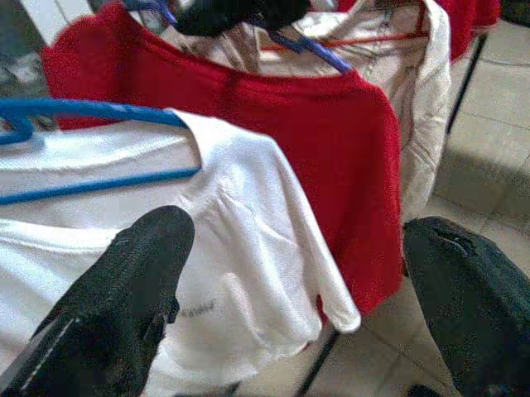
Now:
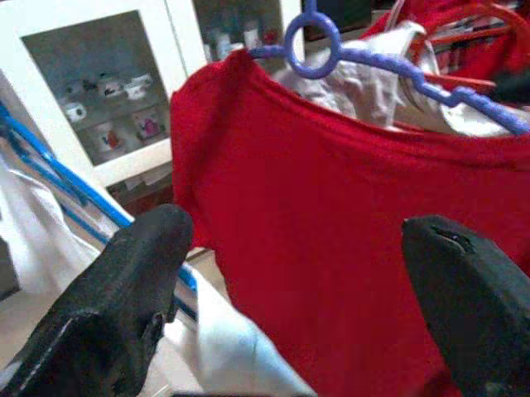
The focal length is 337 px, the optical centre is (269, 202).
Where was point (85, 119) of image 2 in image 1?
out of view
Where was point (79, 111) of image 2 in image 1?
out of view
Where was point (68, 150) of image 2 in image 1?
out of view
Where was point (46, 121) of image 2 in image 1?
out of view
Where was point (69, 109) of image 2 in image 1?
out of view
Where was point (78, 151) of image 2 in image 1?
out of view
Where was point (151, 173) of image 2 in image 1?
hidden
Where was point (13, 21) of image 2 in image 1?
out of view
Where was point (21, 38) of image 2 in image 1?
out of view
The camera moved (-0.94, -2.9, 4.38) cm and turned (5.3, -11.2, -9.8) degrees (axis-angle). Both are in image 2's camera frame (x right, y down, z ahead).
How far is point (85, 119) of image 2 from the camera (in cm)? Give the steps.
Same point in image 1: out of view, so can't triangulate
Estimated depth ≈ 81.1 cm
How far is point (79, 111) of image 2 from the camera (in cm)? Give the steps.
Same point in image 1: out of view, so can't triangulate
Estimated depth ≈ 80.5 cm
